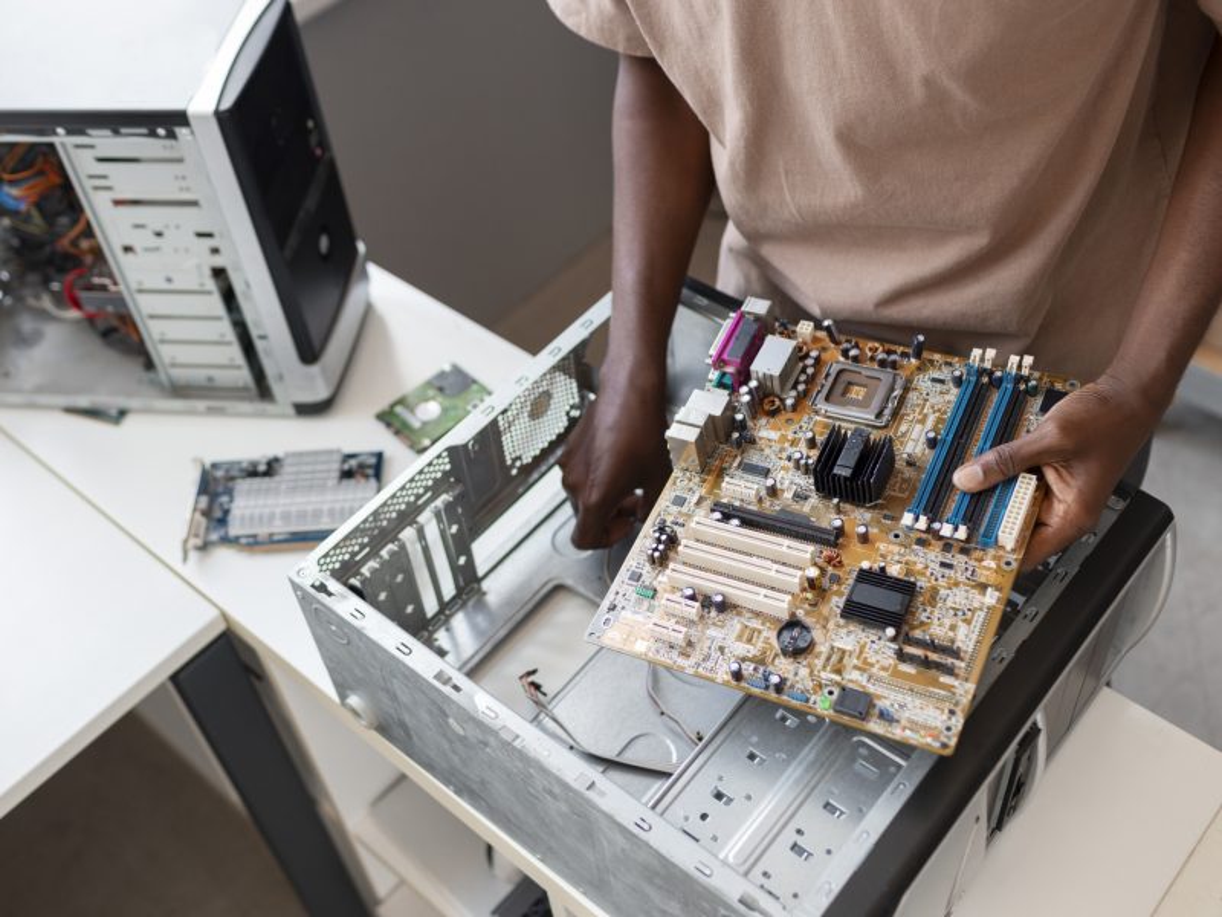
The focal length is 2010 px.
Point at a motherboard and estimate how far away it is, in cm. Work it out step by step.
Location: (833, 524)
Edges: (714, 680), (979, 350)
Span in pixels = √((979 − 714)² + (680 − 350)²) = 423 px
Physical span ≈ 28.5 cm
Distance = focal length × physical span / span in pixels = 2010 × 28.5 / 423 = 135.4 cm
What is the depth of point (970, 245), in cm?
144.3
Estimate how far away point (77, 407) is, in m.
1.84
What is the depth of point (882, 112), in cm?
137.7
